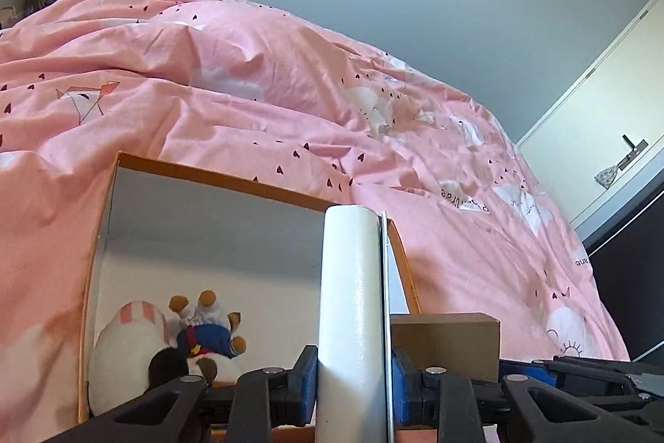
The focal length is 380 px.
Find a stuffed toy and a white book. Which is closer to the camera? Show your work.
Stuffed toy: at (155, 347), depth ≈ 23.2 cm
White book: at (351, 312), depth ≈ 14.1 cm
Comparison: 14.1 < 23.2
Answer: white book
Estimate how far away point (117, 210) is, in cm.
30.2
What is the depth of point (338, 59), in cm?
74.9
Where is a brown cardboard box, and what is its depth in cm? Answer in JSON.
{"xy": [449, 332], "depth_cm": 19.4}
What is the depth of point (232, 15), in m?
0.567
